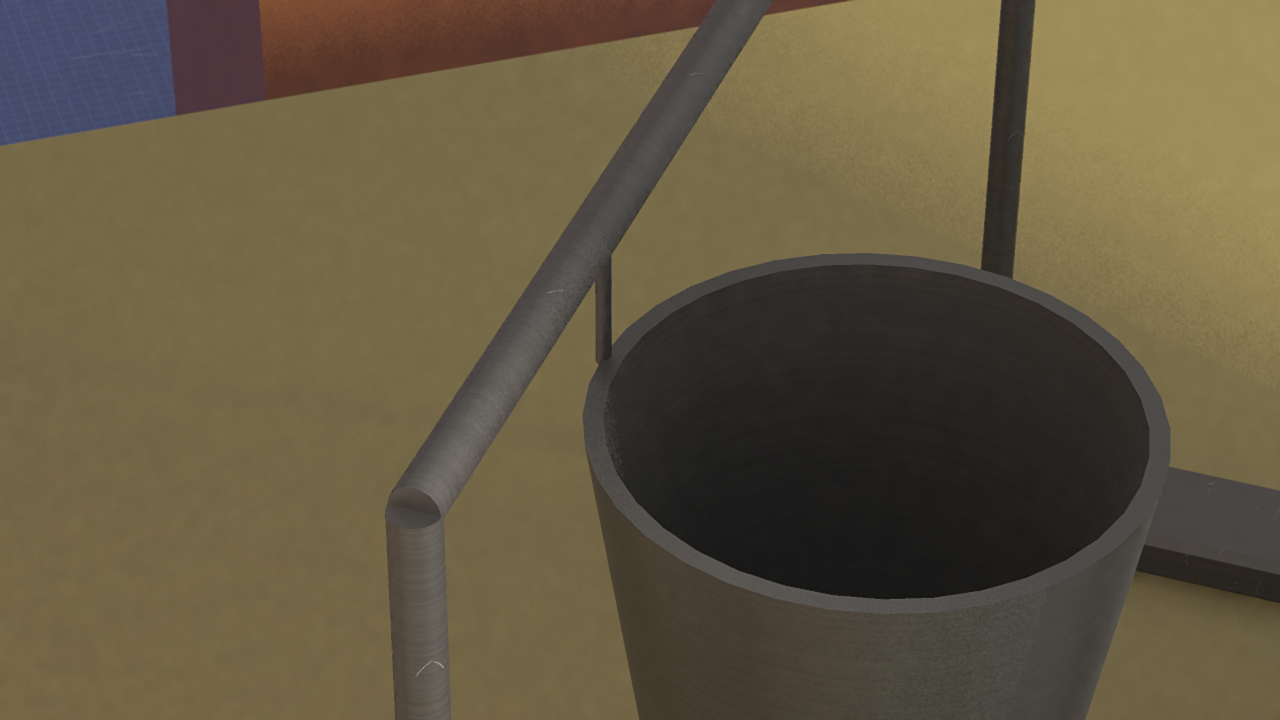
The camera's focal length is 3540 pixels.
farther from lens, pixel (x=923, y=590) or pixel (x=754, y=646) = pixel (x=923, y=590)
depth of pixel (x=748, y=701) (cm) = 49.4
farther object (pixel (x=853, y=533) | pixel (x=1192, y=505)) = pixel (x=1192, y=505)
which farther pixel (x=903, y=157) vs pixel (x=1209, y=525) = pixel (x=903, y=157)
